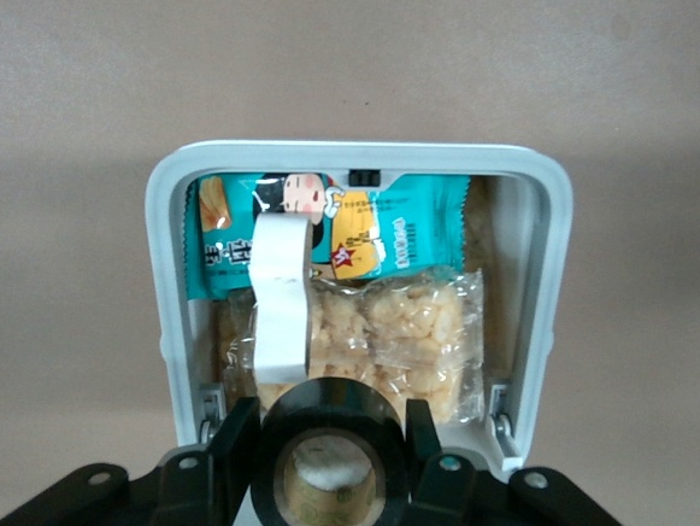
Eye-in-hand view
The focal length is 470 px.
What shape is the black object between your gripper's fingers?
It is round, like a ring with a hole in the middle.

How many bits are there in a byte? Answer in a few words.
Eight bits

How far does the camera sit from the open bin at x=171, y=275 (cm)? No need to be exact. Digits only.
16

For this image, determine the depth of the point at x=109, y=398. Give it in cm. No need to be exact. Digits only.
32

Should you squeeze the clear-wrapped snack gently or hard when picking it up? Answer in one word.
Gently

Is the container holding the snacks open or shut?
The container is open.

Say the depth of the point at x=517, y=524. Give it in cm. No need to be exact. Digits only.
10

